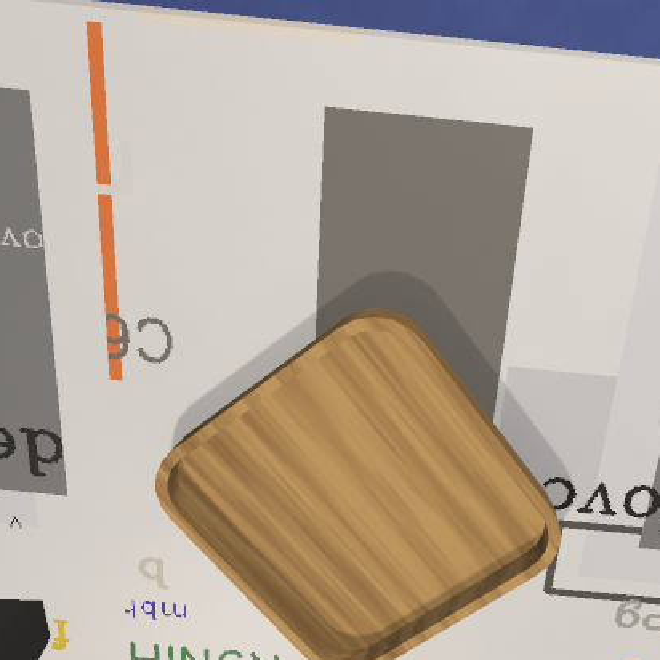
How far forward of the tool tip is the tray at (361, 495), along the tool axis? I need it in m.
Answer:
0.142 meters
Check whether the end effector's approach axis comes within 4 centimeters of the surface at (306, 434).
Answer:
No
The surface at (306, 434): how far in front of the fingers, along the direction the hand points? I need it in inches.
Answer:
5.6 inches
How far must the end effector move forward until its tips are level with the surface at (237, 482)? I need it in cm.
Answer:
14.4 centimeters
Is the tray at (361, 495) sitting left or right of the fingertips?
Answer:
Left
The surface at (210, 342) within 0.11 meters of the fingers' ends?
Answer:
No
